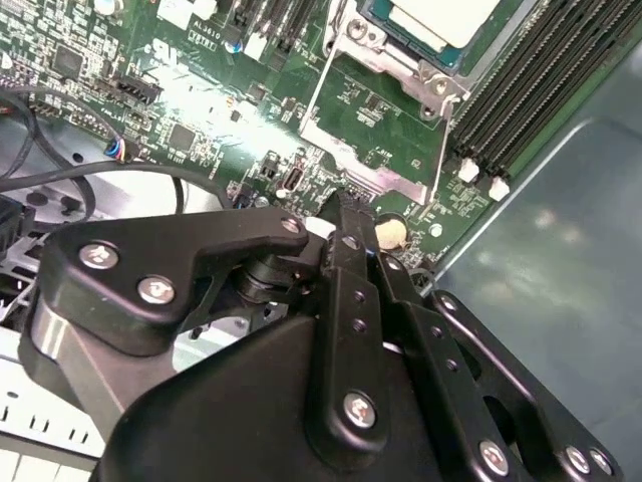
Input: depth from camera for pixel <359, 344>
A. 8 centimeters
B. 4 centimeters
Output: A
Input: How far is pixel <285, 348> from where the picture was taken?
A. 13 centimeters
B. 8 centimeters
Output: B
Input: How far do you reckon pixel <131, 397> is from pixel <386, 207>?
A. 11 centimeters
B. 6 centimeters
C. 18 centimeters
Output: C
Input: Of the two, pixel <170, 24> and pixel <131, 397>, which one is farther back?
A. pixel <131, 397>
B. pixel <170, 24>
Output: B
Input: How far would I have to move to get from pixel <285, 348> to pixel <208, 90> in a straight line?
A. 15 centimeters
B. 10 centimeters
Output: A
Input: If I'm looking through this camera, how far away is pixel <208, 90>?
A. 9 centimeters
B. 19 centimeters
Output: B
